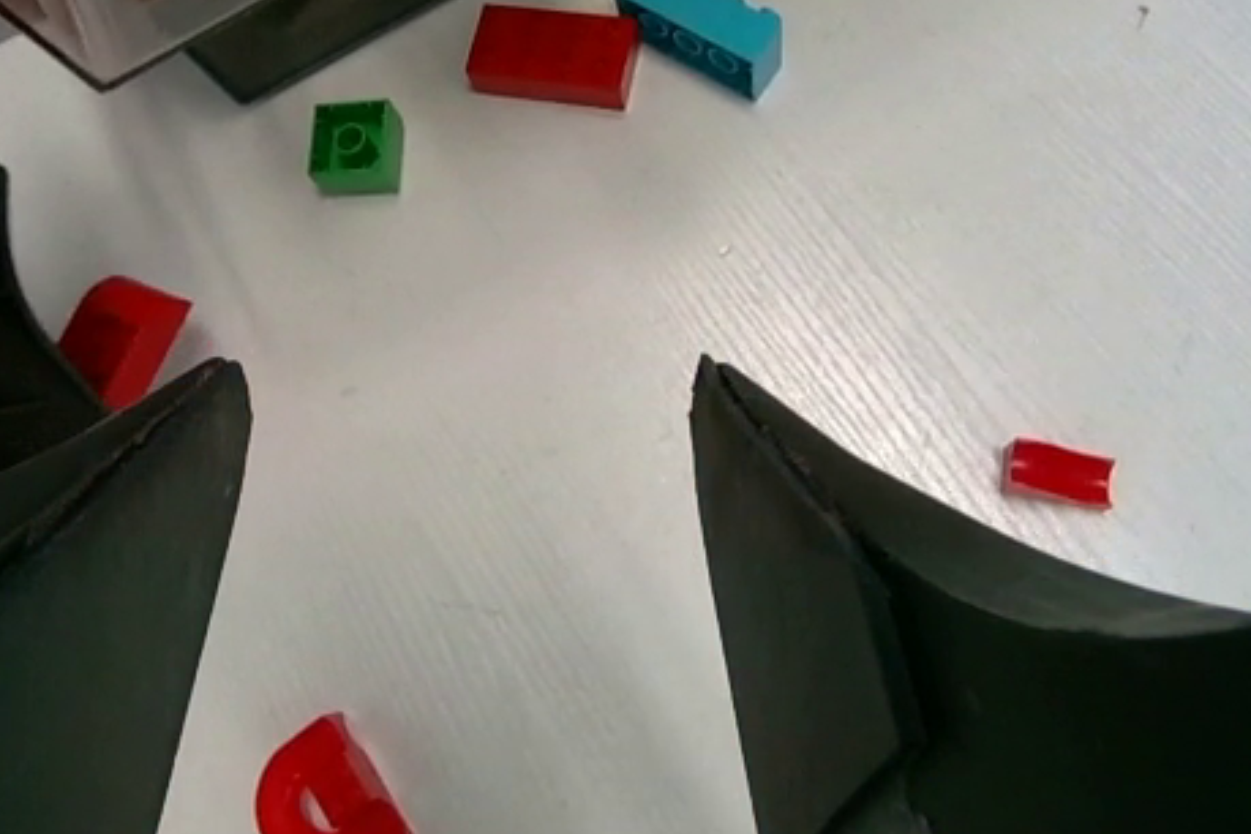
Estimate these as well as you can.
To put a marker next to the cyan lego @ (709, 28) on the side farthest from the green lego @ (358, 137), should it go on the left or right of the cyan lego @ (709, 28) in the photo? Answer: right
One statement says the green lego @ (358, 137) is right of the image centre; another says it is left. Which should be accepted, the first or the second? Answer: the second
